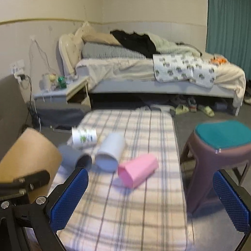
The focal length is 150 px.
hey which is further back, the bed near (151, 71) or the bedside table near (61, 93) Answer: the bed
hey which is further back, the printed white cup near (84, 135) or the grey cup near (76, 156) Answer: the printed white cup
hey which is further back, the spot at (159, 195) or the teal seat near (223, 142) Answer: the teal seat near (223, 142)
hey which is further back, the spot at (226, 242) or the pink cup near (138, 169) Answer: the spot at (226, 242)
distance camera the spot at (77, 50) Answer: roughly 161.8 centimeters
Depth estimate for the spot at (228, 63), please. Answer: roughly 142.6 centimeters
